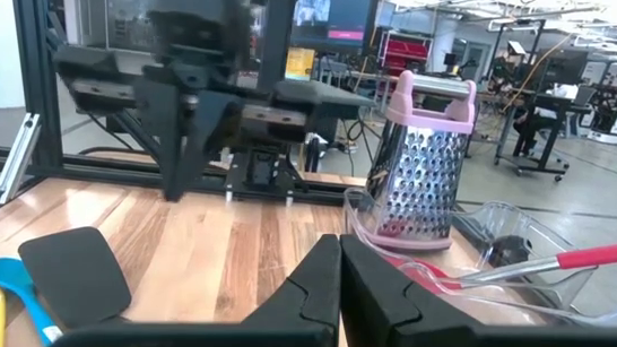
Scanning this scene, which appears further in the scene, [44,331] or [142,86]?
[44,331]

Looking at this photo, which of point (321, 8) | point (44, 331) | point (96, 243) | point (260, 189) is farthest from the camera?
point (321, 8)

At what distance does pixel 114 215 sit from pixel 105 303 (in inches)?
8.44

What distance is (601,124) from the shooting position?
5.020 metres

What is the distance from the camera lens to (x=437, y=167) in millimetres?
531

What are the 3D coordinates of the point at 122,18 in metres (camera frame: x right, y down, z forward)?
(-2.116, -1.758, 4.170)

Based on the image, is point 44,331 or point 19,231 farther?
point 19,231

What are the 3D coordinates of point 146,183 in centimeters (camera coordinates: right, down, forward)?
(-28.6, 1.8, 63.9)

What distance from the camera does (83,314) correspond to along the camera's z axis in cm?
32.9

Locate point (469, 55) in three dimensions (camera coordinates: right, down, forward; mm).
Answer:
(2008, -1463, 4622)

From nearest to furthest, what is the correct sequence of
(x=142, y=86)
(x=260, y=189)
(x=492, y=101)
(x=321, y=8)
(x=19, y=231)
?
(x=142, y=86)
(x=19, y=231)
(x=260, y=189)
(x=321, y=8)
(x=492, y=101)

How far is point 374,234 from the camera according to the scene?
553mm

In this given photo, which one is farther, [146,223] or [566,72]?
[566,72]

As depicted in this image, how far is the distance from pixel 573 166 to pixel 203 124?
6265mm

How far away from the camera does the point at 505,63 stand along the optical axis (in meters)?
4.585

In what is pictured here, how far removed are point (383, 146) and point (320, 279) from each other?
0.501 metres

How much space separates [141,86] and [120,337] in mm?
244

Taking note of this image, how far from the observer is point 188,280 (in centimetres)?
41.6

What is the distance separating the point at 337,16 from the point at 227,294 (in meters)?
0.755

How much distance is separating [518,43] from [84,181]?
5.189 meters

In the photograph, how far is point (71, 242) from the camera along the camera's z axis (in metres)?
0.384

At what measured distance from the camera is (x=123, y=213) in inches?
21.25

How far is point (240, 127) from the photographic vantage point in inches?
10.98
